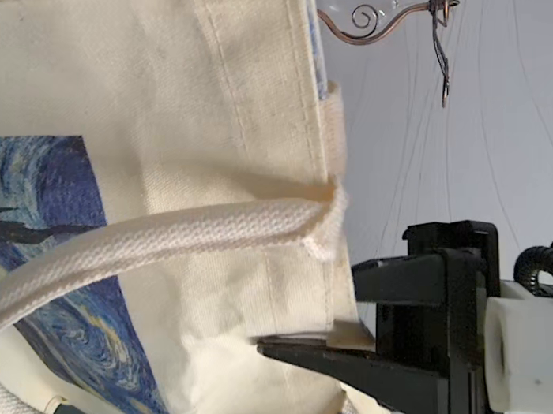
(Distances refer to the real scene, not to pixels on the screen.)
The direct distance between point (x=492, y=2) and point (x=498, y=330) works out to thirty inches.
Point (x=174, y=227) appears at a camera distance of six inches.
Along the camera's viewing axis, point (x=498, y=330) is nine inches out.
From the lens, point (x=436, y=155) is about thirty-four inches away.
